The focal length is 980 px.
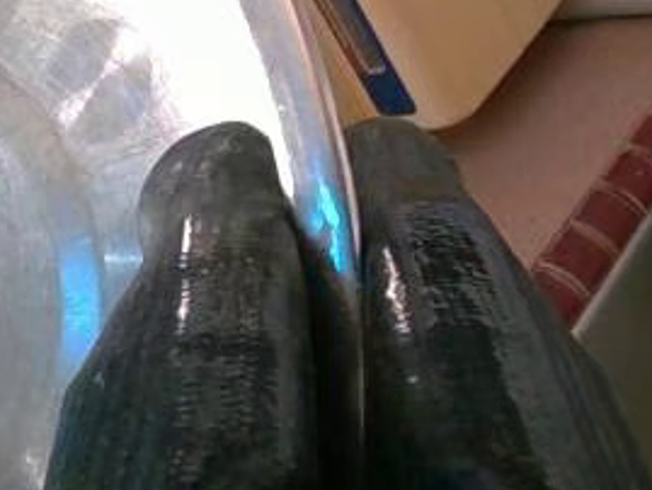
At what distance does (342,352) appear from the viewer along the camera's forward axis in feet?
0.245

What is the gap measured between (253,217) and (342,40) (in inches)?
10.88

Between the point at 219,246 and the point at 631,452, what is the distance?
30mm

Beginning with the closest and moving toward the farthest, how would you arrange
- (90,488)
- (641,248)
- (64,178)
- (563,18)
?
1. (90,488)
2. (64,178)
3. (641,248)
4. (563,18)

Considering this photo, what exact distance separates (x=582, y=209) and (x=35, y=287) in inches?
8.64

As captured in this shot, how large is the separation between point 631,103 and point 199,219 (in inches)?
11.73

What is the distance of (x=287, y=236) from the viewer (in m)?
0.074

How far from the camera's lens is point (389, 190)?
3.06 inches

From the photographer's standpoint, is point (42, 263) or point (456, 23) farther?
point (456, 23)

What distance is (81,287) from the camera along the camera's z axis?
127 millimetres

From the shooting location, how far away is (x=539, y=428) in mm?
62

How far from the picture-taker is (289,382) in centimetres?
6.4

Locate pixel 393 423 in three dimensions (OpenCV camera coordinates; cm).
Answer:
(0.4, 1.2, 6.7)

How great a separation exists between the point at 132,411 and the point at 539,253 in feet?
0.845

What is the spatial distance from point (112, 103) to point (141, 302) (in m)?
0.057

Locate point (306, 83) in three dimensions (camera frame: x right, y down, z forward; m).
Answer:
(-0.002, -0.013, 0.078)

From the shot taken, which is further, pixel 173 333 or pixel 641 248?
pixel 641 248

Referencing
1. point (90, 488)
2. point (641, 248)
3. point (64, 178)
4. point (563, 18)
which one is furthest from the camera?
point (563, 18)

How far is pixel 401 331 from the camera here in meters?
0.069

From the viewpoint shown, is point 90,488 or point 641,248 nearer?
point 90,488

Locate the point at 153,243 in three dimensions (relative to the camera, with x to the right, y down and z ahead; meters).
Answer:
(-0.014, 0.000, 0.076)

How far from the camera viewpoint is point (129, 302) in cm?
7.1

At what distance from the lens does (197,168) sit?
3.18 inches
